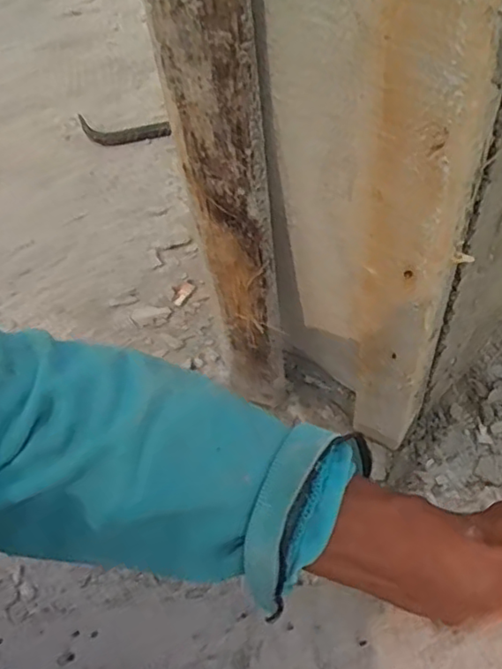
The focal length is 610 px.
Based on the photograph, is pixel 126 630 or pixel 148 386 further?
pixel 126 630

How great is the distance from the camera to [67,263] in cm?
88.4

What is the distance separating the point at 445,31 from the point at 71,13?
4.052 feet

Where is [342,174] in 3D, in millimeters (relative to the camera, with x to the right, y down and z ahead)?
(64, -111, 411)

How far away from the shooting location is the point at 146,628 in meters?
0.42

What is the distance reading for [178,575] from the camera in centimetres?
30.6

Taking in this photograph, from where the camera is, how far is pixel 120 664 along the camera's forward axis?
1.337 ft

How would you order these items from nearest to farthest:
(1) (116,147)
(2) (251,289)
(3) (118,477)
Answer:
(3) (118,477) → (2) (251,289) → (1) (116,147)

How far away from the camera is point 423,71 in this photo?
274 mm

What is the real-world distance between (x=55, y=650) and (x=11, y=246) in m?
0.63

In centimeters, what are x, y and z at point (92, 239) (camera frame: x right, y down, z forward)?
(-22.4, -13.8, 90.1)

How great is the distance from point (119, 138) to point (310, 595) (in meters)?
0.83

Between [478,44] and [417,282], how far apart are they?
176mm

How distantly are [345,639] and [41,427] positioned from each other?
215 millimetres

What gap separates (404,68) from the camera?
0.28m

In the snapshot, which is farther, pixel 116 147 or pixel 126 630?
pixel 116 147

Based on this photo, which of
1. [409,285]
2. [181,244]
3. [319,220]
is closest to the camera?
[409,285]

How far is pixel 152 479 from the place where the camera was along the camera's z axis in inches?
11.00

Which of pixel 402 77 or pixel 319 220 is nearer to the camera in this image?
pixel 402 77

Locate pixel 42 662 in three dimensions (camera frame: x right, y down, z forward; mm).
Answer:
(-136, 217, 433)

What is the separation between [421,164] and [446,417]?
402 millimetres

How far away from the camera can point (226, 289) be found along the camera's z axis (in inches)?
21.34

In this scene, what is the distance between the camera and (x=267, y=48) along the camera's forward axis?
365mm
